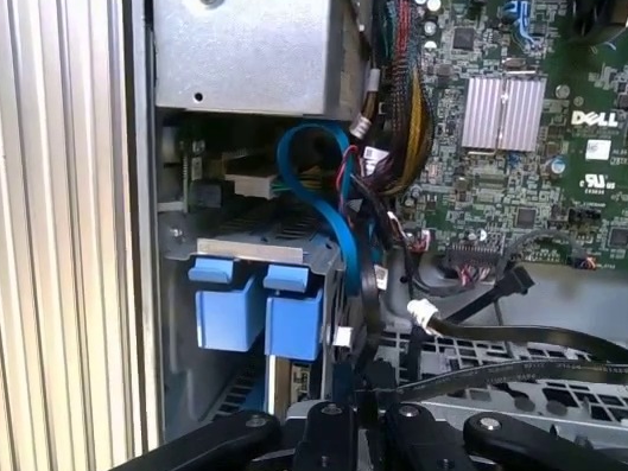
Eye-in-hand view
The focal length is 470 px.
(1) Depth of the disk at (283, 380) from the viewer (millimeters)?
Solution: 204
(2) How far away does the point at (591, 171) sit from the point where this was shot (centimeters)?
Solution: 28.1
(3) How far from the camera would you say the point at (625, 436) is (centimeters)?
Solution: 22.5
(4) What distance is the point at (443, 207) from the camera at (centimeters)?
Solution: 30.1
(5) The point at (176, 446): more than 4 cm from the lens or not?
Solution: yes
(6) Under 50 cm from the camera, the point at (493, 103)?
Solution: yes
